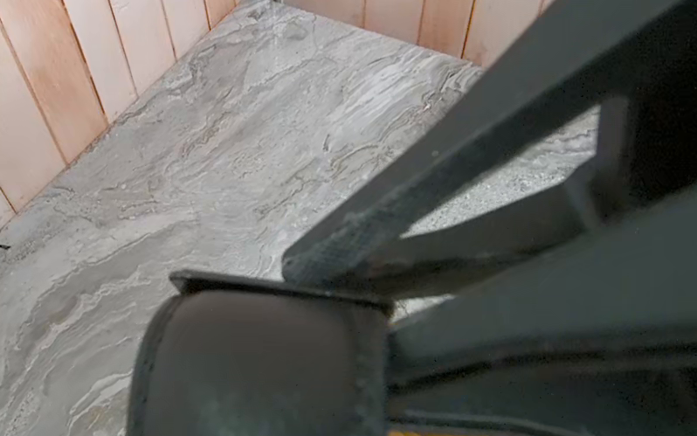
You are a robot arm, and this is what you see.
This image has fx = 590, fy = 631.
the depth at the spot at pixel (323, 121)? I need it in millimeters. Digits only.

598

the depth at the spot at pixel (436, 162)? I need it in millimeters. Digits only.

91

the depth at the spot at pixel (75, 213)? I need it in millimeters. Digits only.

514

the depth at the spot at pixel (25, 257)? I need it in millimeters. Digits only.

480

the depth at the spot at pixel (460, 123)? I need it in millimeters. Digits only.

93

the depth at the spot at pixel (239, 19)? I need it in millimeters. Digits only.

696

